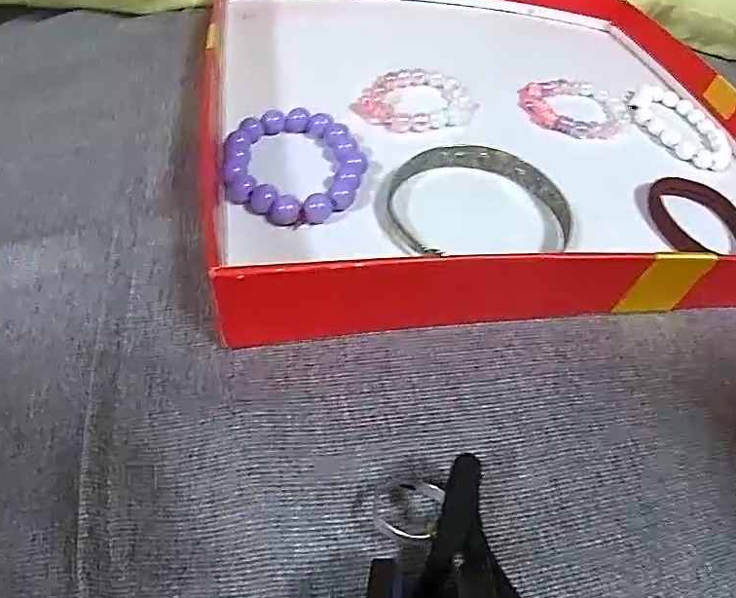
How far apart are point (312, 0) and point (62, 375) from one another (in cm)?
26.6

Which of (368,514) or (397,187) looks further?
(397,187)

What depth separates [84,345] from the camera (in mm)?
157

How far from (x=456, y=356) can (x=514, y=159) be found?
9.2 cm

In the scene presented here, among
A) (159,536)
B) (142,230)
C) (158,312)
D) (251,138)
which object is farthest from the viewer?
(251,138)

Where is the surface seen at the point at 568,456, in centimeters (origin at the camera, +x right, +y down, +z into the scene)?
(5.3, 4.0, 14.6)

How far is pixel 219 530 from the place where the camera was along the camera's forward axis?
12.6cm

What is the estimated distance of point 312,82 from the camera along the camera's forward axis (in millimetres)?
254

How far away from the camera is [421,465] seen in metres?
0.142

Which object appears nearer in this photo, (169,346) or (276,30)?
(169,346)

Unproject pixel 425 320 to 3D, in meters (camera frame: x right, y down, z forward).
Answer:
(0.016, 0.006, 0.168)

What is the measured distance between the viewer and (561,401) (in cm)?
15.8

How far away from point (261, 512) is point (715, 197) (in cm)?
21.9

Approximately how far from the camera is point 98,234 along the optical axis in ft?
0.614

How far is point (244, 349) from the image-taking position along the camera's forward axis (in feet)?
0.527

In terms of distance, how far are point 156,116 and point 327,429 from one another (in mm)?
166

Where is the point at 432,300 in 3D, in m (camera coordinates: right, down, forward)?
(0.017, 0.000, 0.162)

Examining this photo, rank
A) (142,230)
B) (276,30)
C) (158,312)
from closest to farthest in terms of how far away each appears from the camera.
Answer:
(158,312), (142,230), (276,30)

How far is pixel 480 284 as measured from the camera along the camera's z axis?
0.160 m

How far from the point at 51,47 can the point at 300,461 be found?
0.283 meters

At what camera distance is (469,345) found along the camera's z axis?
16.8 cm

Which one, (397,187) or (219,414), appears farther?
(397,187)

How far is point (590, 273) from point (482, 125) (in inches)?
4.12
